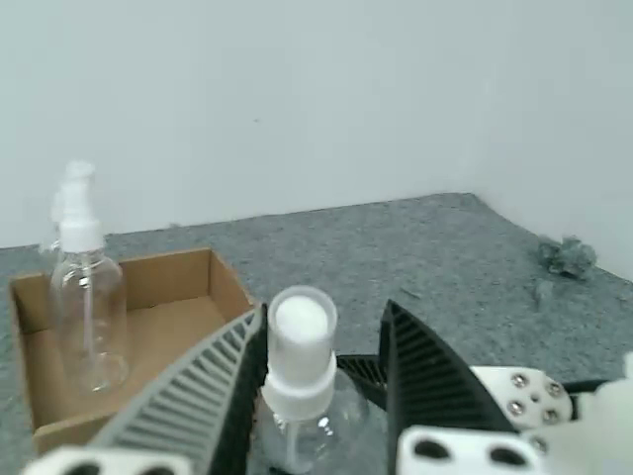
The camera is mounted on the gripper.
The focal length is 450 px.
If I'm looking through this camera, how far away is point x=141, y=62, in millimetres?
Answer:
~464 millimeters
Which one's nearer, point x=483, y=167 or point x=410, y=215?
Answer:
point x=410, y=215
What is the distance between the camera and point x=183, y=139, in millimetres?
Answer:
~524 millimeters
What distance separates point x=289, y=240 from the camera, in millimetres?
Answer:
~566 millimeters
Find the distance between point x=483, y=167 and point x=289, y=240. I need it in millimetres.
Answer:
~429 millimeters
Checking: how far is point x=426, y=250 from my camera right now, in millimetres?
Answer:
~597 millimeters
distance camera point x=537, y=294
I need it in millimetres.
Answer:
~542 millimeters
